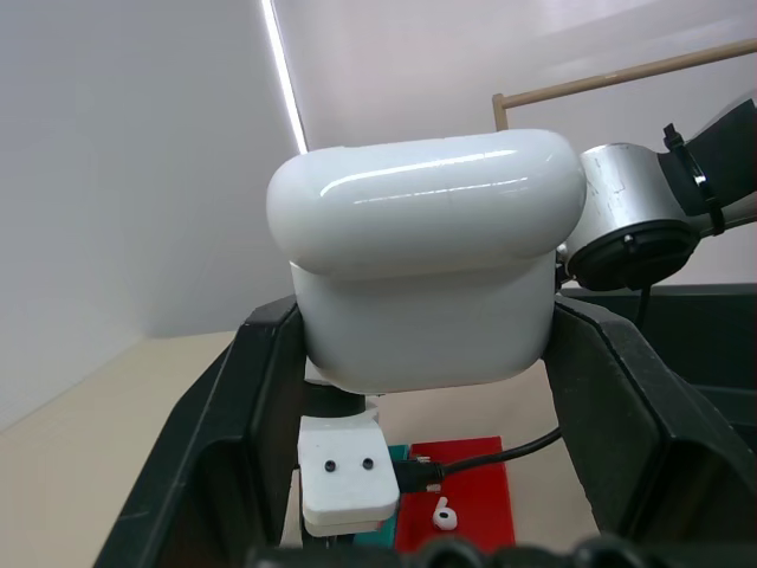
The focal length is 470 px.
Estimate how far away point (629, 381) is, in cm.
6.5
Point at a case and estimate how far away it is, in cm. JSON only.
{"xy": [426, 285], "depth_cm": 8.4}
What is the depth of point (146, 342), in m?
0.833
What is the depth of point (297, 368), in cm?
8.7
